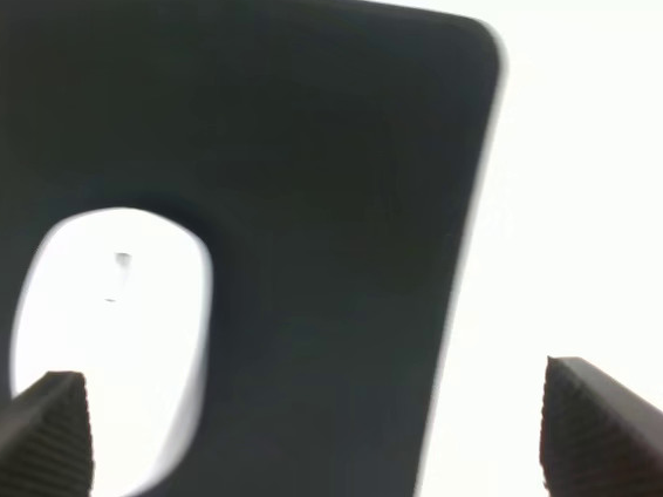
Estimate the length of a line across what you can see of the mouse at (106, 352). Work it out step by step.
Real span: about 7.3 cm
Edge pixels: (10, 343), (204, 362)
Span in the image = sqrt((204 - 10)^2 + (362 - 343)^2) = 195 px
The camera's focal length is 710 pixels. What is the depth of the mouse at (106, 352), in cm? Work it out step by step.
Distance from the camera = focal length * real span / span in the image = 710 * 7.3 / 195 = 26.6 cm
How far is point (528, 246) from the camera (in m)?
0.270
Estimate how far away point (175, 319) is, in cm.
26.2
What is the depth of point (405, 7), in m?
0.268
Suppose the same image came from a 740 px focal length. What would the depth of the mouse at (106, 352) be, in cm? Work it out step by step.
Distance from the camera = focal length * real span / span in the image = 740 * 7.3 / 195 = 27.7 cm
